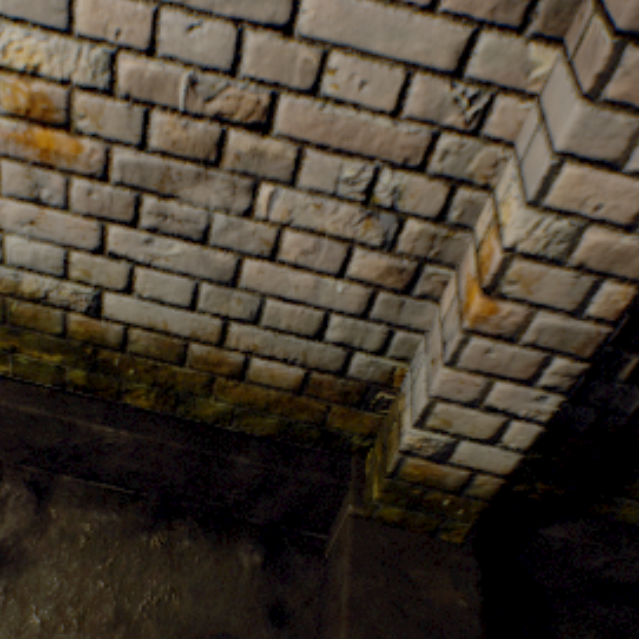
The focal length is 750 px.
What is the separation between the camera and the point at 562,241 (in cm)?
142

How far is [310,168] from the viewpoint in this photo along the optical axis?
160 cm

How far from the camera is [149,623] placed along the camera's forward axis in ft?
6.26

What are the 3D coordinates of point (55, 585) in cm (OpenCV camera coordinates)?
(-72, 73, 190)

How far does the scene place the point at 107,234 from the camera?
5.64 ft

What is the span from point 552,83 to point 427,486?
0.90 meters

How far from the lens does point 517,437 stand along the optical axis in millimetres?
1708

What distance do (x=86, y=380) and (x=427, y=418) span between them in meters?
0.92

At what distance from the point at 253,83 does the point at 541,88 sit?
0.52 m

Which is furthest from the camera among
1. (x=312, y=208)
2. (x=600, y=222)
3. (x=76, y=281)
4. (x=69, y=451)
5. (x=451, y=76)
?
(x=69, y=451)

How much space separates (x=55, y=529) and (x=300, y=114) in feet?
4.10

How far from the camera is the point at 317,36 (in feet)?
4.79

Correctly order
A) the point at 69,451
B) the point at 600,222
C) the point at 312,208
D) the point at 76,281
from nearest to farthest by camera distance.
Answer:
the point at 600,222 < the point at 312,208 < the point at 76,281 < the point at 69,451

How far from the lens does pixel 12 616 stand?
1846 mm

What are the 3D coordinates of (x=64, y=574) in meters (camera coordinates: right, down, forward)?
(-0.70, 0.70, 1.91)

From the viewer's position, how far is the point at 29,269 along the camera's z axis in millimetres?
1787

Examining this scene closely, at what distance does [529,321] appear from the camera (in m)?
1.53

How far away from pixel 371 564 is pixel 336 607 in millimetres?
137

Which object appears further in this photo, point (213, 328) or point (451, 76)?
point (213, 328)

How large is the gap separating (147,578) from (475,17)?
151cm

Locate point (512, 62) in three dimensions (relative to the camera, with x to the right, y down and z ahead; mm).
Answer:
(328, -433, 1471)

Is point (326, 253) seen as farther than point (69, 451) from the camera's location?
No

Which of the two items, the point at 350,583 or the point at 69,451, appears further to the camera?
the point at 69,451
